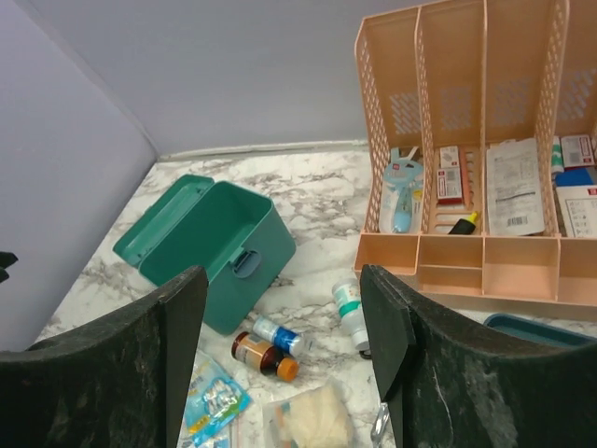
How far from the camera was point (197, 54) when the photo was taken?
0.74 metres

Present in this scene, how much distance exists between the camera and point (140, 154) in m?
1.02

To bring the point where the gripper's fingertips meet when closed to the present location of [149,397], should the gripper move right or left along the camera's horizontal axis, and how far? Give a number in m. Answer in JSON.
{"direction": "left", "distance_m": 0.030}

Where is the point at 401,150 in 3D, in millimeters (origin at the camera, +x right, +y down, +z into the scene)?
(189, -140, 684)

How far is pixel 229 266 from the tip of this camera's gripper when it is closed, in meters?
0.41

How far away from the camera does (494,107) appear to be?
23.04 inches

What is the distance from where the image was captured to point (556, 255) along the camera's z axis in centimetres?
43.3

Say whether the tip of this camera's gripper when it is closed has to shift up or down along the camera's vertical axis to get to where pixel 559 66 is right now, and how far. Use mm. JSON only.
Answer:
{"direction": "up", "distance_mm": 209}

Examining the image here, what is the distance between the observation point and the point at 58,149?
824 mm

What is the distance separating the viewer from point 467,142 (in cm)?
65.5

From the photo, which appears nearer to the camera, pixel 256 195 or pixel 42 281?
pixel 256 195

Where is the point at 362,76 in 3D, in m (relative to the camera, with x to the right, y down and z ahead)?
(0.090, -0.216, 0.528)

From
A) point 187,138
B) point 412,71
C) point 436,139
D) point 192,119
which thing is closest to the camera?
point 412,71

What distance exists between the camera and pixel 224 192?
0.67 meters

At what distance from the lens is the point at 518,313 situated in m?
0.47

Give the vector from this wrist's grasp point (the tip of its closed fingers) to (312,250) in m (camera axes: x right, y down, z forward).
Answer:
(0.028, 0.026, 0.510)

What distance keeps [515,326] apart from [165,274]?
1.748ft

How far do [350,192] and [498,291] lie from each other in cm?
32.3

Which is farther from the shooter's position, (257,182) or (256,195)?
(257,182)

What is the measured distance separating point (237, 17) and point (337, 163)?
0.33 metres

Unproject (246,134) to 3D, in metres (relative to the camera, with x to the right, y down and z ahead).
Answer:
(-0.131, -0.222, 0.898)

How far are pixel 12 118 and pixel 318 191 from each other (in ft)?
2.11

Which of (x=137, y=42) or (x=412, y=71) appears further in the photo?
(x=137, y=42)

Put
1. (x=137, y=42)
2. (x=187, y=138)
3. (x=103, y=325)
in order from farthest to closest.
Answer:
(x=187, y=138) > (x=137, y=42) > (x=103, y=325)

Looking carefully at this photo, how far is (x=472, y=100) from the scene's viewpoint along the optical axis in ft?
1.94

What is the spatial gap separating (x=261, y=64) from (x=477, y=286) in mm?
554

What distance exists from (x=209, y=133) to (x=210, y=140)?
24 mm
